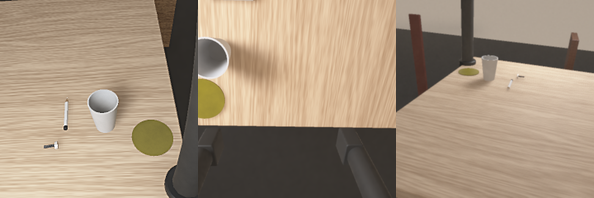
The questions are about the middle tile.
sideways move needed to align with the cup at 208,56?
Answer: left: 6.0 in
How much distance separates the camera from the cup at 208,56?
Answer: around 16.3 in
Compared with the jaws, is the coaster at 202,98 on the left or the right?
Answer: left
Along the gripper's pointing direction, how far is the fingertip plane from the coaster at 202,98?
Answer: around 12.0 in
